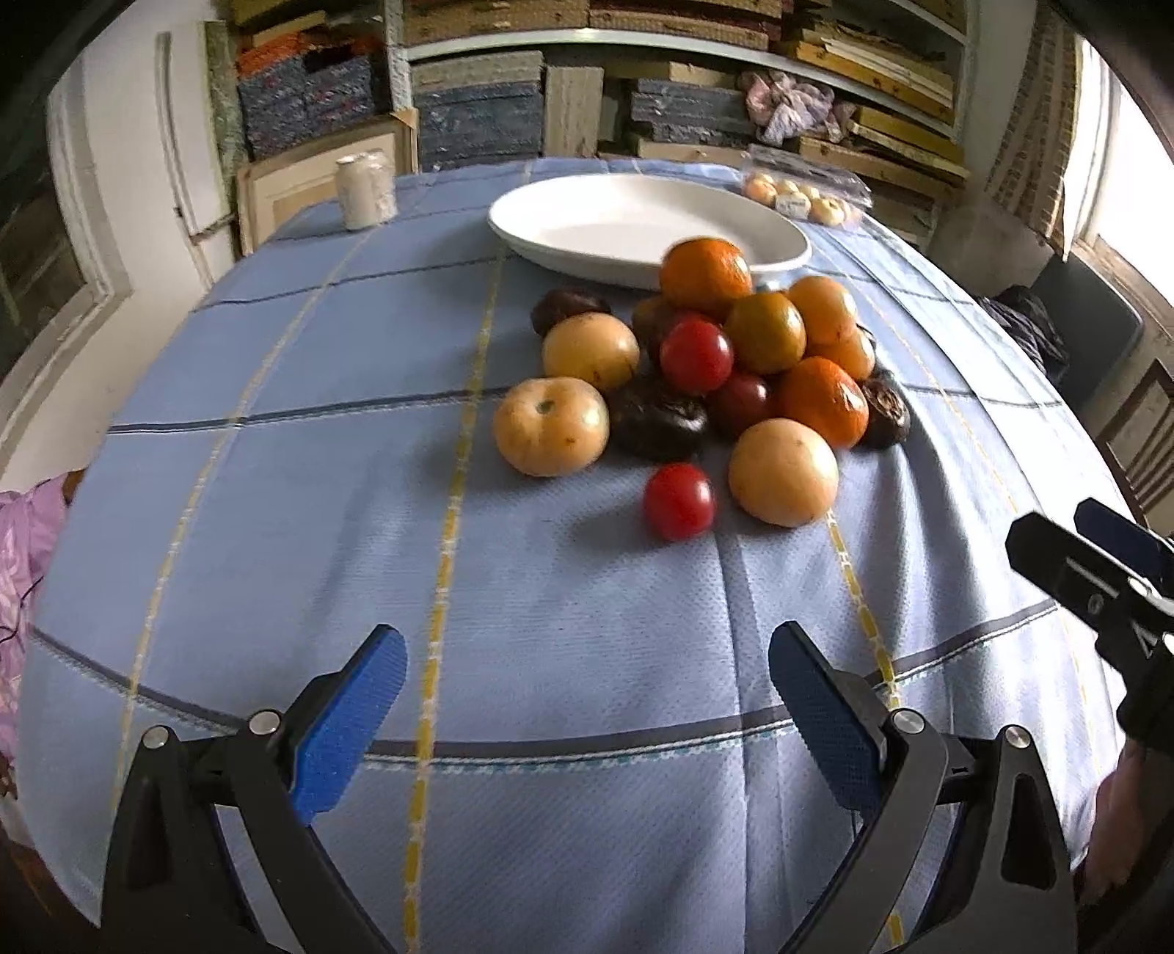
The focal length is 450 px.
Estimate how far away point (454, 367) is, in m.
0.227
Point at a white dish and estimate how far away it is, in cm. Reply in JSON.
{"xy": [609, 230], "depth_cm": 33.8}
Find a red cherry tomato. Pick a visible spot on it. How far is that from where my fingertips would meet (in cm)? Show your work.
Where the fingertips would meet: pixel (588, 617), depth ~ 13.1 cm
Red cherry tomato: pixel (679, 494), depth ~ 15.5 cm
Forward = object depth - fingertip depth = 15.5 - 13.1 = 2.4 cm
Right of the fingertips ~ 3.1 cm
Down from the fingertips ~ -3.6 cm
Distance = sqrt(forward**2 + right**2 + down**2) = sqrt(2.4**2 + 3.1**2 + (-3.6)**2) = 5.3 cm
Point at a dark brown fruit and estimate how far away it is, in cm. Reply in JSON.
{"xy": [564, 303], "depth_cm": 20.7}
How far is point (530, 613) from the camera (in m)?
0.148
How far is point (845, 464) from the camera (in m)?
0.193
